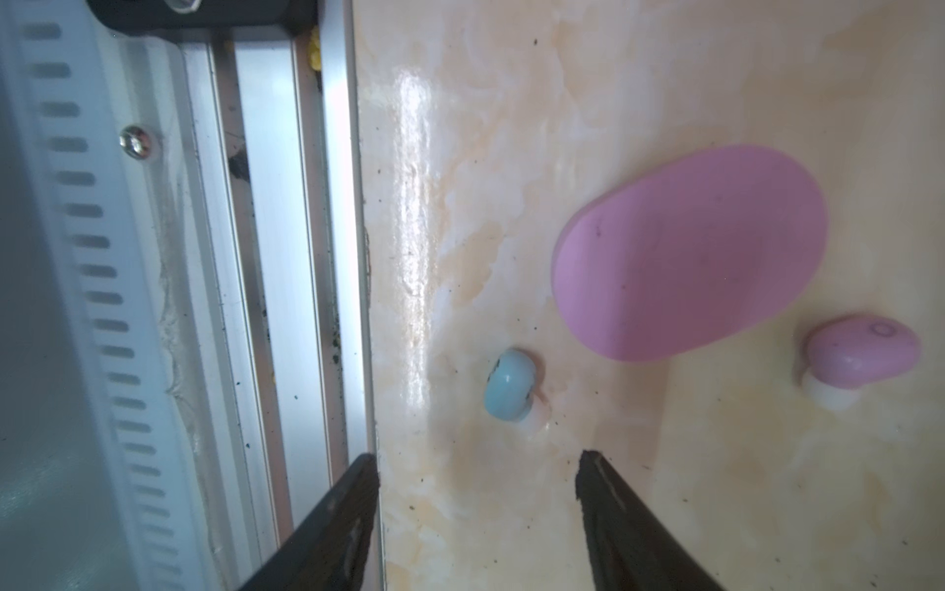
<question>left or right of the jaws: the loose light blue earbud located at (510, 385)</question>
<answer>right</answer>
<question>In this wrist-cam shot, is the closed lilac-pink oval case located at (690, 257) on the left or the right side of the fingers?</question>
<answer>right</answer>
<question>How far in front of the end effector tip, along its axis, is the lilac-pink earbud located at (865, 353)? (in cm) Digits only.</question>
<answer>0.8</answer>
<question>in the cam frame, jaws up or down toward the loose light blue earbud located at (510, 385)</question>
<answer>up</answer>
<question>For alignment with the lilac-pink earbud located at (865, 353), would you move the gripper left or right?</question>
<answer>right</answer>
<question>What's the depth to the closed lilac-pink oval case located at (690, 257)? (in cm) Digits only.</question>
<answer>7.6</answer>
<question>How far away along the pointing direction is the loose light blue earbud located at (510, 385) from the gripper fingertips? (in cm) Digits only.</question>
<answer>1.6</answer>
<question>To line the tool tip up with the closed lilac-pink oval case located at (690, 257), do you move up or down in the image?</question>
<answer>up</answer>
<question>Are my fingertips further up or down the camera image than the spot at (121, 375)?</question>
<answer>down</answer>
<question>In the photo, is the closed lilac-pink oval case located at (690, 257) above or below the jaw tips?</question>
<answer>above</answer>
